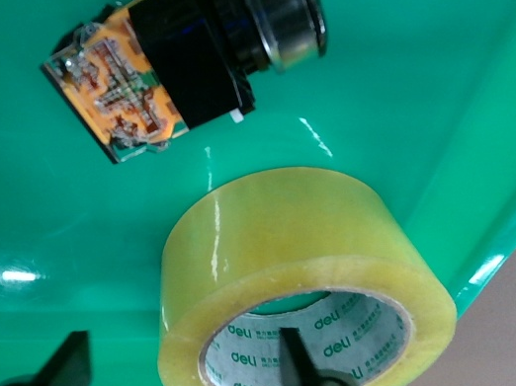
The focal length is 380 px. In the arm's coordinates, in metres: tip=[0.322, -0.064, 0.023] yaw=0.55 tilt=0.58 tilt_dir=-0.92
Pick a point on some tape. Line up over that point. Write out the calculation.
Tape: pixel (280, 237)
Spot straight below the gripper: (185, 342)
Error right in the picture ≈ 0.034 m
Error up in the picture ≈ 0.063 m
Picture right, in the arm's axes = (cos(yaw), sin(yaw)) = (cos(0.55), sin(0.55)) = (0.853, 0.523)
Picture up, in the arm's axes = (-sin(yaw), cos(yaw)) = (-0.523, 0.853)
Move = error right × picture right + error up × picture up = 0.034 × (0.853, 0.523) + 0.063 × (-0.523, 0.853) = (-0.004, 0.072) m
Target = tip + move = (0.322, -0.064) + (-0.004, 0.072) = (0.318, 0.008) m
Distance to move = √((-0.004)² + 0.072²) = 0.072 m
Lined up before moving (within 0.02 m)? 0.072 ≥ 0.02, so no
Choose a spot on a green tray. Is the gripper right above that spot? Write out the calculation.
Green tray: pixel (27, 240)
Spot straight below the gripper: (185, 342)
Error right in the picture ≈ -0.063 m
Error up in the picture ≈ 0.040 m
Picture right, in the arm's axes = (cos(yaw), sin(yaw)) = (cos(0.55), sin(0.55)) = (0.853, 0.523)
Picture up, in the arm's axes = (-sin(yaw), cos(yaw)) = (-0.523, 0.853)
Move = error right × picture right + error up × picture up = -0.063 × (0.853, 0.523) + 0.040 × (-0.523, 0.853) = (-0.075, 0.001) m
Target = tip + move = (0.322, -0.064) + (-0.075, 0.001) = (0.247, -0.063) m
Distance to move = √((-0.075)² + 0.001²) = 0.075 m
Lined up (within 0.02 m)? 0.075 ≥ 0.02, so no
